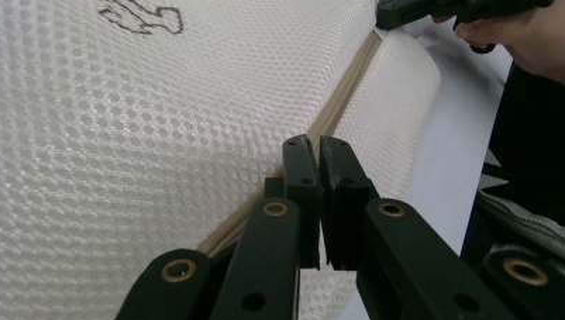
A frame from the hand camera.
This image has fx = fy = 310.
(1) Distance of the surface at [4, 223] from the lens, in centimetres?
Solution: approx. 8.4cm
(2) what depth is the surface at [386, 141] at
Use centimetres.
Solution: approx. 20.7cm
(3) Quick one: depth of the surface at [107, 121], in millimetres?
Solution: approx. 100mm
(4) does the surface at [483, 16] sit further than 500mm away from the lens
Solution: no
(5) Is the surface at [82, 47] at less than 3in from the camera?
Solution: no
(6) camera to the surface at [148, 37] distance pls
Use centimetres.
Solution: approx. 13.7cm
